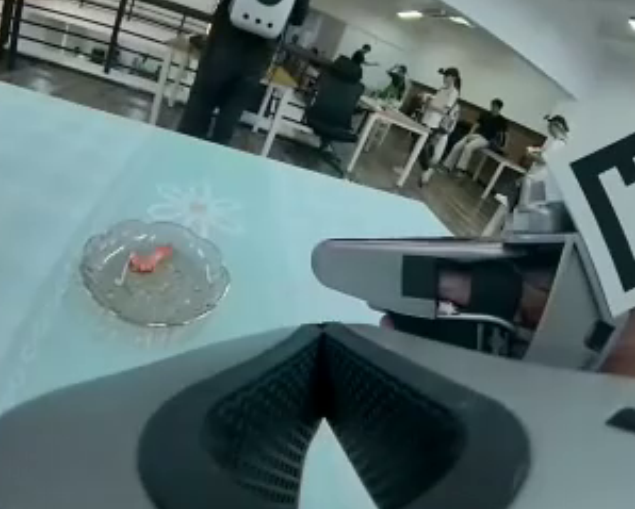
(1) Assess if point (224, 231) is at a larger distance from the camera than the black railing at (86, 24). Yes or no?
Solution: no
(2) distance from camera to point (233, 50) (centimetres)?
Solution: 157.8 cm
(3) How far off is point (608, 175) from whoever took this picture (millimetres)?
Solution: 93 mm
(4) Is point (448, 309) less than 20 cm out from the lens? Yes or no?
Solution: yes
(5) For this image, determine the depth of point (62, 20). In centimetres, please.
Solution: 238.9 cm
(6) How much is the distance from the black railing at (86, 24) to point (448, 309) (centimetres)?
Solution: 431.1 cm
